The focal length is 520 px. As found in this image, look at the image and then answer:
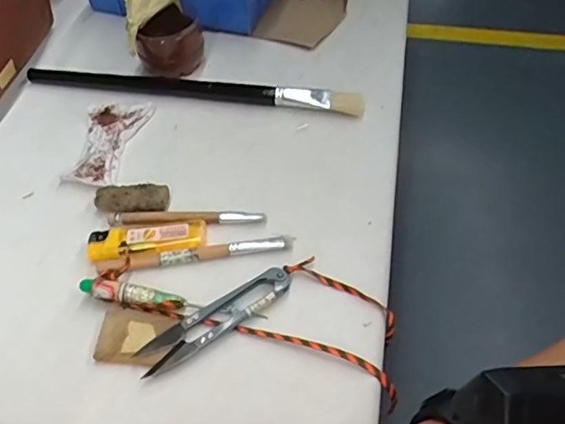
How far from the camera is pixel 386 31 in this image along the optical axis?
513 mm

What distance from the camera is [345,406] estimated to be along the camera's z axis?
0.958ft

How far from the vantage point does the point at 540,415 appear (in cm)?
22.6

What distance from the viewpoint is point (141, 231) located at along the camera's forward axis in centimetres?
35.3

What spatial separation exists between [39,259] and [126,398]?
12.8cm

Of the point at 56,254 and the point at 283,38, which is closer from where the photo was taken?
the point at 56,254

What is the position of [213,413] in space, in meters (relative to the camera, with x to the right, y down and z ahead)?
(-0.038, 0.112, 0.289)

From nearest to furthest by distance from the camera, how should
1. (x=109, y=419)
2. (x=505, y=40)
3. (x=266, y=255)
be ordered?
(x=109, y=419)
(x=266, y=255)
(x=505, y=40)

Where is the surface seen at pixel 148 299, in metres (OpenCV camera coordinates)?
(-0.083, 0.054, 0.322)

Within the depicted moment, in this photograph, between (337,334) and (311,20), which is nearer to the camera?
(337,334)

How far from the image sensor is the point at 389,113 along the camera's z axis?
442mm

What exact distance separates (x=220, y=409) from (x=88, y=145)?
244 mm

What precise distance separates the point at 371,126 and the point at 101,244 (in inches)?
9.14

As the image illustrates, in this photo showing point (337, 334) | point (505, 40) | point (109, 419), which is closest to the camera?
point (109, 419)

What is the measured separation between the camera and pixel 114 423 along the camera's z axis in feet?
0.932

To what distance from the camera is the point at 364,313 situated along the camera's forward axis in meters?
0.324

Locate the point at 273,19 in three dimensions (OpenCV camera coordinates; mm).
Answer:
(-9, -207, 558)

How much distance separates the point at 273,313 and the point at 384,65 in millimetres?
272

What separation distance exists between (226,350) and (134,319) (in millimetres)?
61

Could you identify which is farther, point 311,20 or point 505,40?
point 505,40

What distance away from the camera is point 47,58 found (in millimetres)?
521

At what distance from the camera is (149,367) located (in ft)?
0.990

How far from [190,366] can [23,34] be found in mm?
349
